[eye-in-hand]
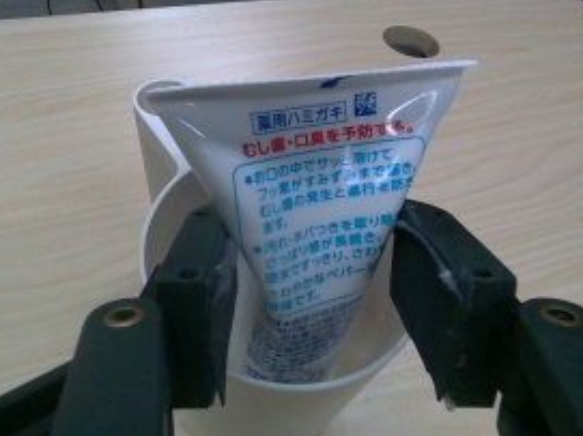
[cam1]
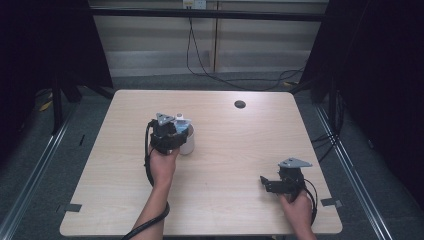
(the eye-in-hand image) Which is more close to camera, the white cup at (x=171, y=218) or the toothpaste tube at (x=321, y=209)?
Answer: The toothpaste tube.
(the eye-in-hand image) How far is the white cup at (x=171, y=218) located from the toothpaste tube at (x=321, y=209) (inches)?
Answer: Approximately 2 inches.
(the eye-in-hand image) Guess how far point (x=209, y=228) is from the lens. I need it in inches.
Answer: The depth is 3 inches.
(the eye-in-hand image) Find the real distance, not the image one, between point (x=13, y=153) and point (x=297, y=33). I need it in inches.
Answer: Best guess: 9 inches.
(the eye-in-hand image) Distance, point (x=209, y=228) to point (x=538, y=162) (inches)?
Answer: About 12 inches, straight-line.
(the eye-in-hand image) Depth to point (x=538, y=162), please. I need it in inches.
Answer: That's 12 inches.
